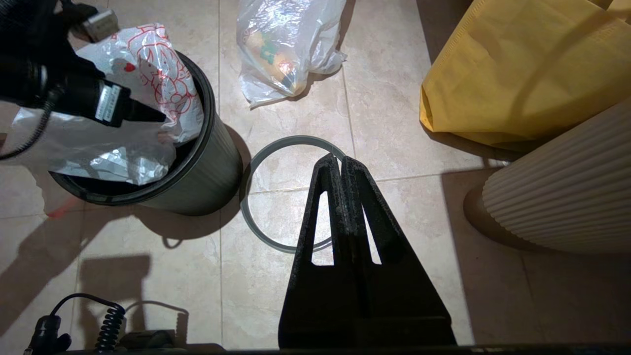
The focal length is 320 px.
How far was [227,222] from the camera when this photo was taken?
0.685m

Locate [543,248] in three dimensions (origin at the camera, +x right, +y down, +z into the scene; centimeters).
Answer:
(41.9, 12.5, 58.2)

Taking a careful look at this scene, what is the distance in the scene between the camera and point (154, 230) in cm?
68.5

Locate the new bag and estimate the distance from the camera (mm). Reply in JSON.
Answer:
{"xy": [148, 84], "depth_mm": 408}

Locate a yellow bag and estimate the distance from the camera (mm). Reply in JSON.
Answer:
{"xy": [517, 74], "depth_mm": 493}

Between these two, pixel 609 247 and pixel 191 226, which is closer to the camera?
pixel 609 247

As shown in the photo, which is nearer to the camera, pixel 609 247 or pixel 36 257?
pixel 609 247

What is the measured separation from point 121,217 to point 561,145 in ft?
2.672

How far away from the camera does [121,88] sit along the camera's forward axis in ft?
1.090

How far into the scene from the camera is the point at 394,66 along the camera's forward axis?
2.507ft

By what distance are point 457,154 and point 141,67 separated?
62.2 cm

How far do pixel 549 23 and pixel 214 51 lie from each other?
684 millimetres

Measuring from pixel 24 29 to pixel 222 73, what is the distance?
0.515 metres

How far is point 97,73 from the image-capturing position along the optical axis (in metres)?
0.328

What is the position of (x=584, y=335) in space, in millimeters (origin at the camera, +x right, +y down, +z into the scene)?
(510, 294, 599)

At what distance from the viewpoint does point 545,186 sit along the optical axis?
43.3cm

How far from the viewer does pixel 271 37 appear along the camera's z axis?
0.716 metres

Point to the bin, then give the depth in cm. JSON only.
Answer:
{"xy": [207, 163], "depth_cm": 50.5}

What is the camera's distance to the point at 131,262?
26.31 inches

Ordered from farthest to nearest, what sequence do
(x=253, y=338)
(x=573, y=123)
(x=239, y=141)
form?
(x=239, y=141)
(x=253, y=338)
(x=573, y=123)

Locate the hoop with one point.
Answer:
[256, 163]
